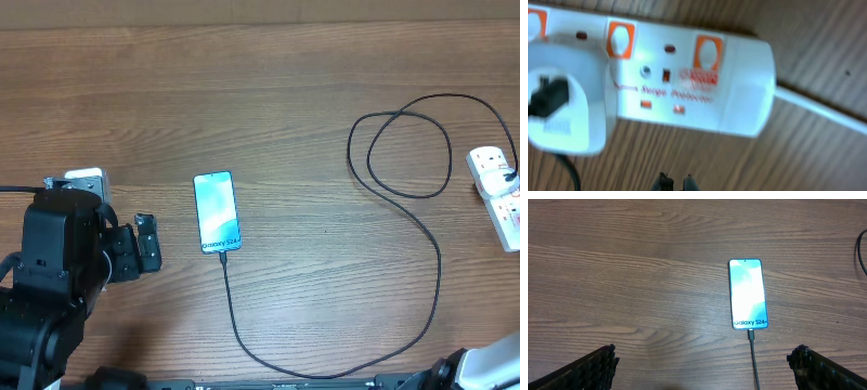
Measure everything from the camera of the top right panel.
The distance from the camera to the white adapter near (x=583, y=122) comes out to 136 millimetres.
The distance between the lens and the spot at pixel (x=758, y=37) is 179 millimetres.
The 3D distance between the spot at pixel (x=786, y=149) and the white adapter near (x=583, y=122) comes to 167 millimetres.
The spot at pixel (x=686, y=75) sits 160 millimetres from the camera.
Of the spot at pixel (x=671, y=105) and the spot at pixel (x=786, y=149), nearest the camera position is the spot at pixel (x=671, y=105).
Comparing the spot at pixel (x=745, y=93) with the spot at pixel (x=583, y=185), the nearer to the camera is the spot at pixel (x=745, y=93).
